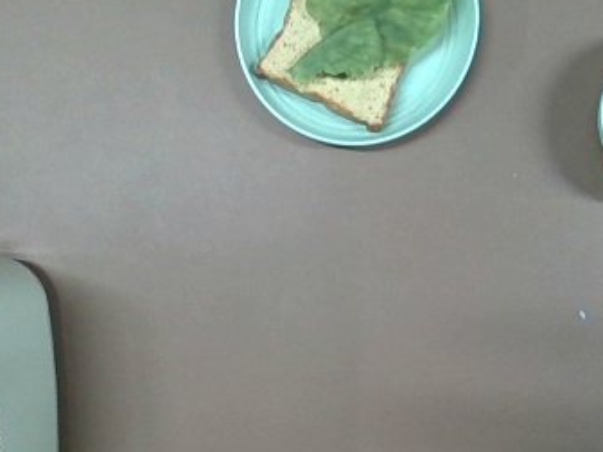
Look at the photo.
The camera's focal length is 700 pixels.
the spot at (x=329, y=397) / the spot at (x=354, y=155) distance (m) = 0.21
depth to the spot at (x=383, y=327) (m) = 0.60
camera-to-spot at (x=341, y=278) distance (m) = 0.61
